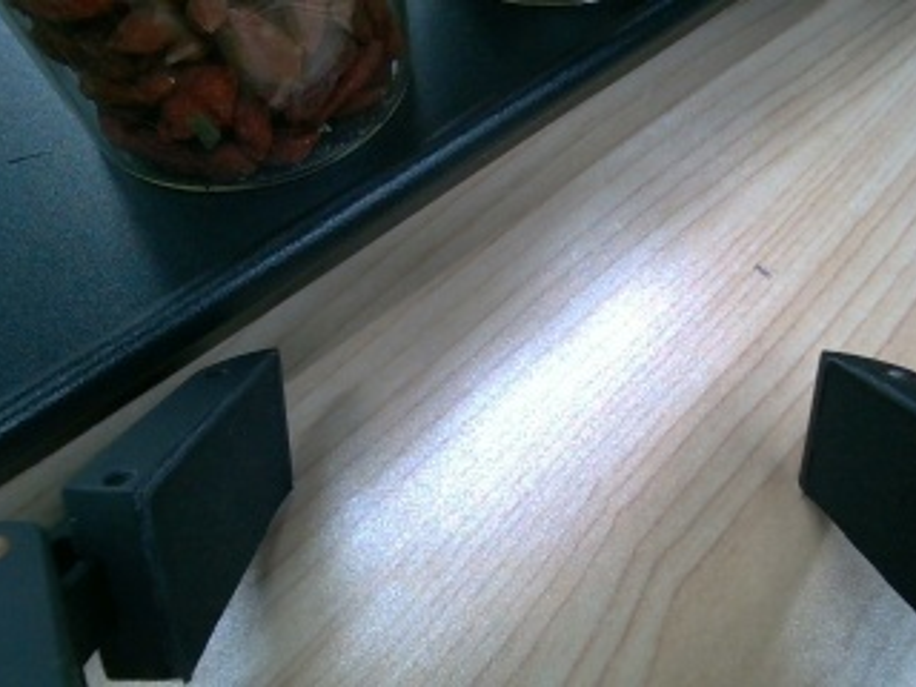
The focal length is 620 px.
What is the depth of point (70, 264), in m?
0.109
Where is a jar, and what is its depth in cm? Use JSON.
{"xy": [224, 93], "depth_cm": 9.8}
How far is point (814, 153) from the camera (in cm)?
13.5
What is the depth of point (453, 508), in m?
0.099
